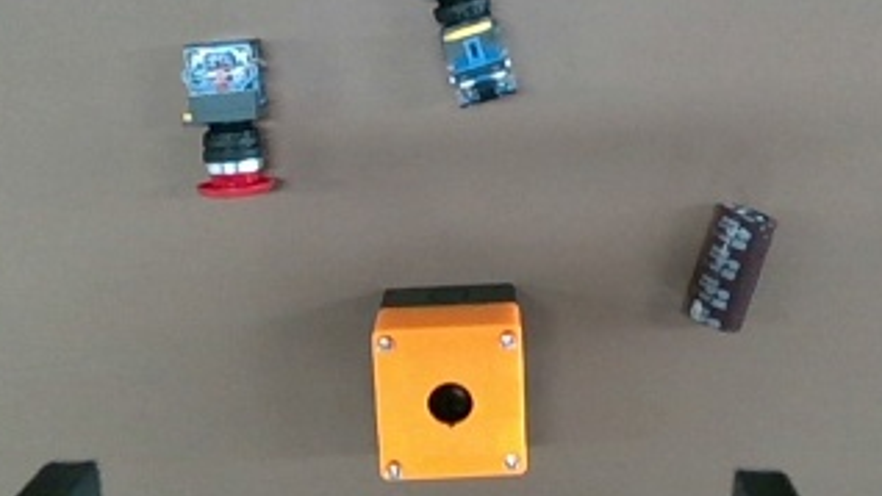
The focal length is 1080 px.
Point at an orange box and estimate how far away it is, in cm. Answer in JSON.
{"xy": [450, 400], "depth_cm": 52.5}
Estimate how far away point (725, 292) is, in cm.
54.6
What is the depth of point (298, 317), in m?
0.571
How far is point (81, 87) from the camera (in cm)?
54.8
